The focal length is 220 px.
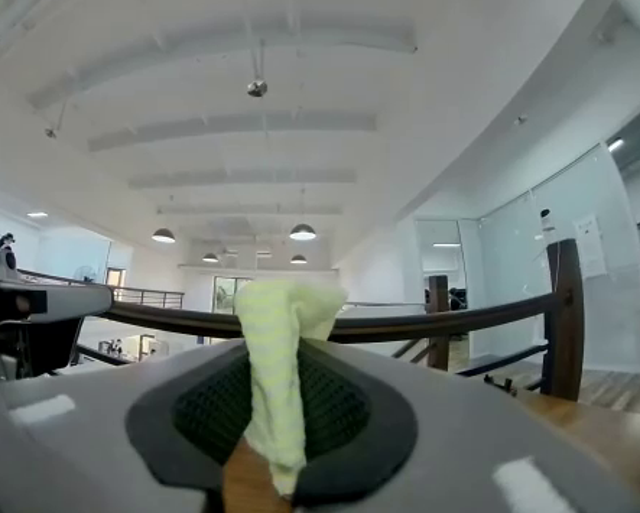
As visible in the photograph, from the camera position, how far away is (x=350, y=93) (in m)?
2.80

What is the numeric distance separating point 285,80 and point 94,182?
17.849ft

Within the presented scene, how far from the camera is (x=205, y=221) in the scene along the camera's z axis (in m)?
6.25

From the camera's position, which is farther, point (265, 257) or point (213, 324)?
point (265, 257)

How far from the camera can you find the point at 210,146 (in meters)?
3.56

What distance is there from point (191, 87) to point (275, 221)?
4.65 metres

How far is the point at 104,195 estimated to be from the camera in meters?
3.94

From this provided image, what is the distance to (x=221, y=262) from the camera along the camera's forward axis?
7.10 metres

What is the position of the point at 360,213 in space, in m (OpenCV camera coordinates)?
(0.912, -0.946, 4.855)

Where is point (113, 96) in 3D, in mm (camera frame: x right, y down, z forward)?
(-3104, -2483, 1896)

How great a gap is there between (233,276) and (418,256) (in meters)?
5.70

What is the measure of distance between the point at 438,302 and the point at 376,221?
196.4cm

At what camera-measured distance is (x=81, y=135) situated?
2.35 metres

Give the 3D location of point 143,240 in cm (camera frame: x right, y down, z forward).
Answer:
(-539.2, -38.8, 538.6)

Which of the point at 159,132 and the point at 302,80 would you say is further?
the point at 159,132

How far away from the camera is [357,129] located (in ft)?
11.18

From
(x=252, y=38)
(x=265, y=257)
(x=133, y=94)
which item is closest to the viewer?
(x=252, y=38)

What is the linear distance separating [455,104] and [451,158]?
1.618ft

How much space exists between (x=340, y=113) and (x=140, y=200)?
5.92 metres

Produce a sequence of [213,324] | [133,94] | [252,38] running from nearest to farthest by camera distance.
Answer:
[213,324] < [252,38] < [133,94]

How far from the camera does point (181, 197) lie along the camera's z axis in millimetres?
5071

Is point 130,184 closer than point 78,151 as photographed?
No

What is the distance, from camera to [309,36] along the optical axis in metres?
1.78
